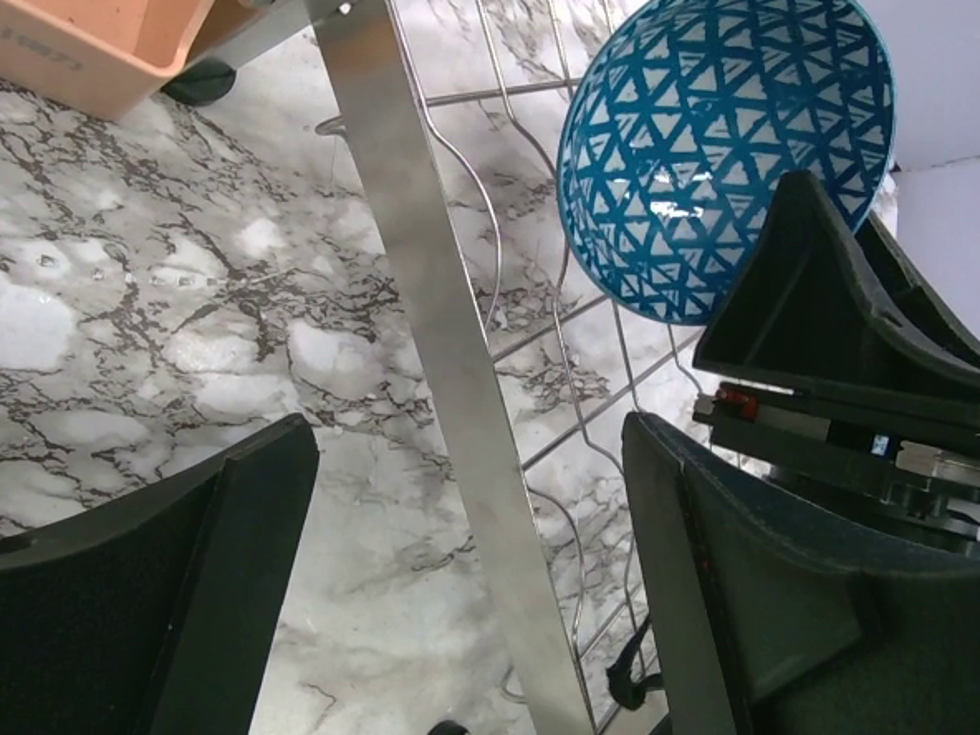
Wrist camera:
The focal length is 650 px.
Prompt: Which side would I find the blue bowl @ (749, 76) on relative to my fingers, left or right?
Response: right

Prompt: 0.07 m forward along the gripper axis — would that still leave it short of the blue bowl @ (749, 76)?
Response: yes

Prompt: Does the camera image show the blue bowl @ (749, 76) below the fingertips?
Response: no

